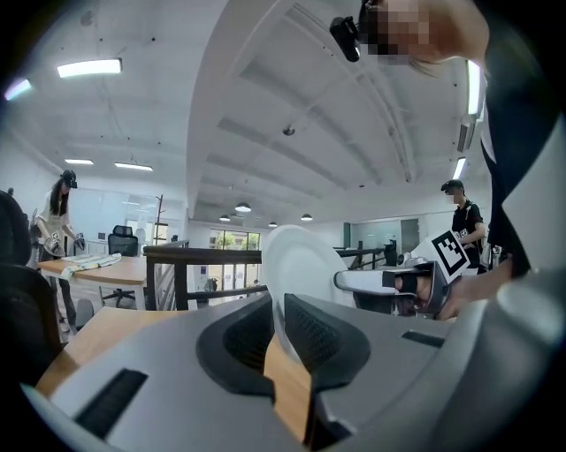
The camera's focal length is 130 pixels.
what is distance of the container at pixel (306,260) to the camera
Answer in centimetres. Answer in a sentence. The camera's distance to the container at pixel (306,260) comes out to 19 cm.
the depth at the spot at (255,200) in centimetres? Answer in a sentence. The depth at the spot at (255,200) is 701 cm.
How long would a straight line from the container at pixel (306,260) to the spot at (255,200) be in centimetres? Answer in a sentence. The distance of the container at pixel (306,260) from the spot at (255,200) is about 714 cm.
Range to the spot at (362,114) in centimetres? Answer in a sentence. The camera sees the spot at (362,114) at a depth of 206 cm.
